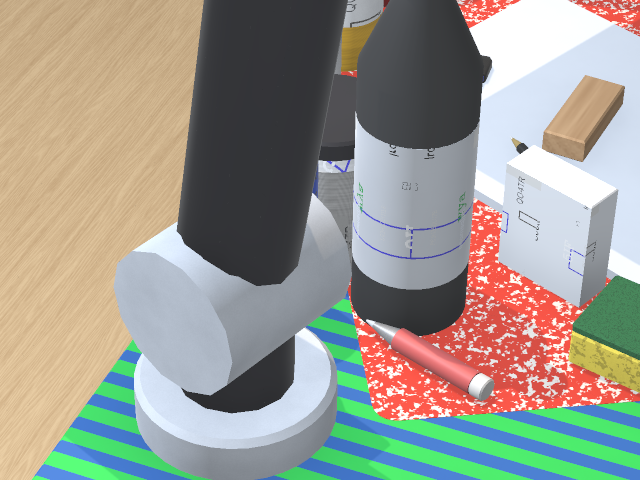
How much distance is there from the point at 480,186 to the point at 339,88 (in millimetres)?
145

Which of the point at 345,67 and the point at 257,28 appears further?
the point at 345,67

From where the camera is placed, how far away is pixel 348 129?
121.7 cm

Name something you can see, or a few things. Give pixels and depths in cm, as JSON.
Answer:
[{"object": "box", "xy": [557, 225], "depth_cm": 122.4}, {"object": "marker", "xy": [436, 360], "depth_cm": 118.6}]

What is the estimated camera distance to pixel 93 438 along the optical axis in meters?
1.149

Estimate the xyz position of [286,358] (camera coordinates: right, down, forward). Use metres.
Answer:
(-0.020, 0.070, 1.115)

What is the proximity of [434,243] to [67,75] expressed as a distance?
6.400 ft

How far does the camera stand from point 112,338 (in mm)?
2558

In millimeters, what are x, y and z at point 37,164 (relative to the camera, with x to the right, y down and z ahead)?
(-427, -114, 2862)

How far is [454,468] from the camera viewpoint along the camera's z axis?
1133 millimetres

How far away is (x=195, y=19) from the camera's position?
10.445 feet

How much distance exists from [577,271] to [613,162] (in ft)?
0.514

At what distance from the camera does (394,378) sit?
46.96 inches

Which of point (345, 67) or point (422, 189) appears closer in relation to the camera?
point (422, 189)

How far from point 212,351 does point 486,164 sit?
0.370 meters

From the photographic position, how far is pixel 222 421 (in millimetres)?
1112

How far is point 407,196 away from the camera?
1.152 metres

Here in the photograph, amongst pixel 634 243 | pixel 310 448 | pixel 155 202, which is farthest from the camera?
pixel 155 202
